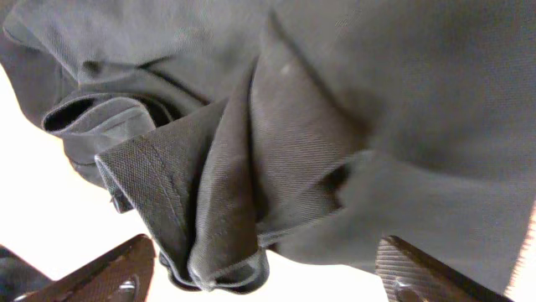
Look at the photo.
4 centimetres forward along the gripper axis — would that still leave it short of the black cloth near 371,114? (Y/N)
Y.
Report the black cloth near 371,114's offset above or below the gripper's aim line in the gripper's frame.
3.0 centimetres up.
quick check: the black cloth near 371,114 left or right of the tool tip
right
